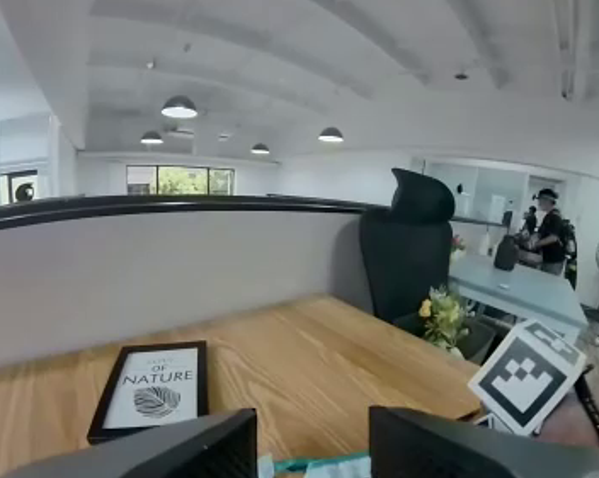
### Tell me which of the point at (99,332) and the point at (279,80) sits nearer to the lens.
point at (99,332)

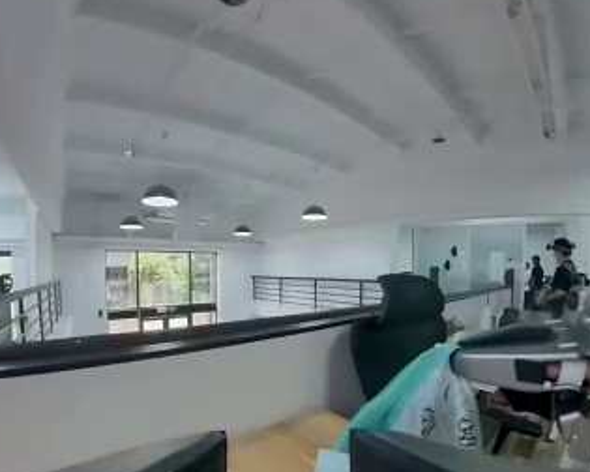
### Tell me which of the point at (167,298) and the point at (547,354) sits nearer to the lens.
point at (547,354)

